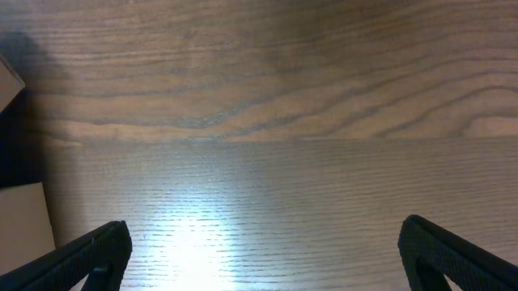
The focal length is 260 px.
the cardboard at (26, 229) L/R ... left
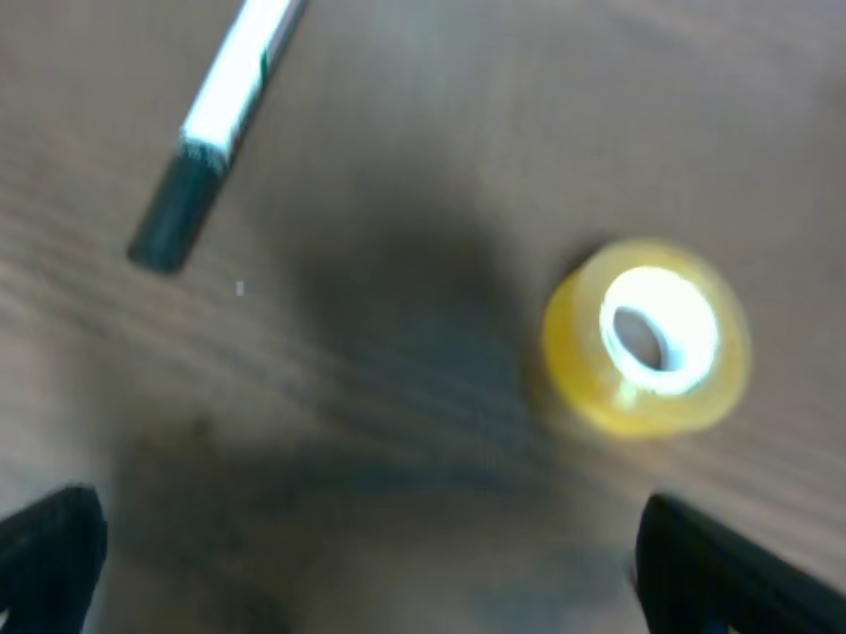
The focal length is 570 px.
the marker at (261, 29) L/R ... left
